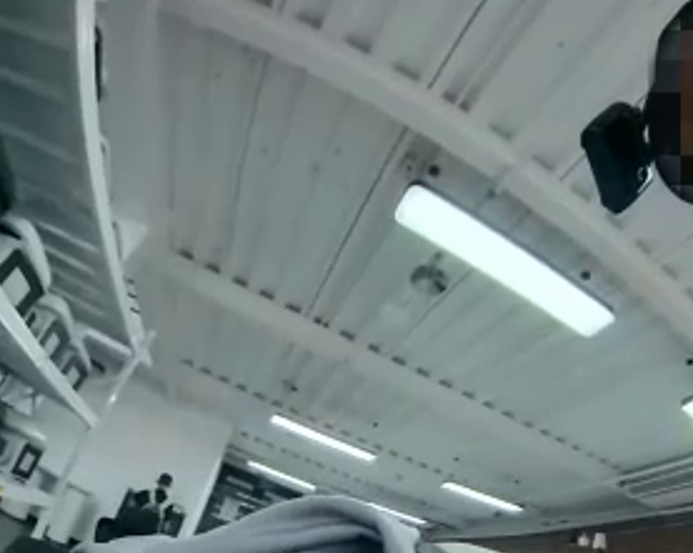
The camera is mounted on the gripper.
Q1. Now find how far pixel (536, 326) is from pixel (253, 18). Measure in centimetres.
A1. 225.3 cm.

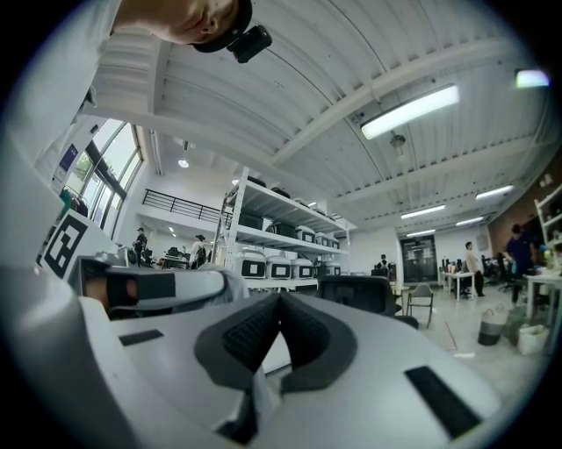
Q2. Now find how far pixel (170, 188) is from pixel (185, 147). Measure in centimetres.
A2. 248.6 cm.

